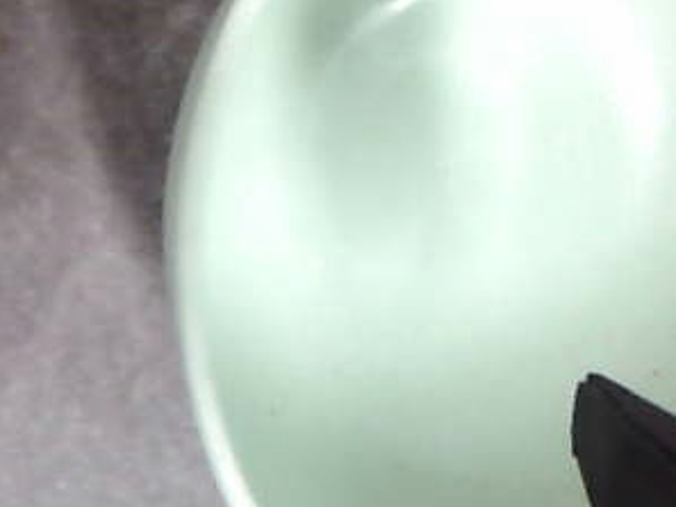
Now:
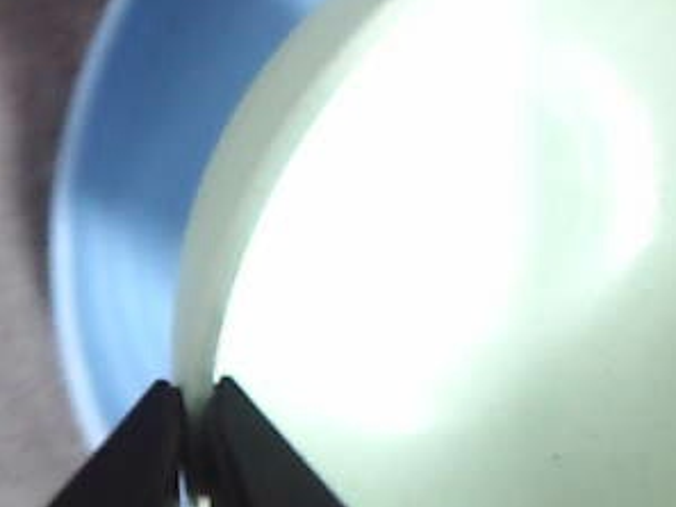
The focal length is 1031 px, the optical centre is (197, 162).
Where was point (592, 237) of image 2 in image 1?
out of view
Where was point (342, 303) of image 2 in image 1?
out of view
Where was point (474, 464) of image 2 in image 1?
out of view
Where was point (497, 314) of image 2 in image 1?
out of view
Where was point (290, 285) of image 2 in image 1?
out of view
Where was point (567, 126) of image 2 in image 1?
out of view
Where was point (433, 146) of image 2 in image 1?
out of view
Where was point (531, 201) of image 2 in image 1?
out of view
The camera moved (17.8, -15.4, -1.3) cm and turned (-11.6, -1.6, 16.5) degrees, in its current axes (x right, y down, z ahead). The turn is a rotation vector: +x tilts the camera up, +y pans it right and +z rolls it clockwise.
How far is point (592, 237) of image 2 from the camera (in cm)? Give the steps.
Match in image 1: out of view, so can't triangulate
Depth by eye ≈ 19.1 cm
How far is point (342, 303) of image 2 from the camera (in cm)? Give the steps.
Match in image 1: out of view, so can't triangulate
Depth by eye ≈ 17.9 cm
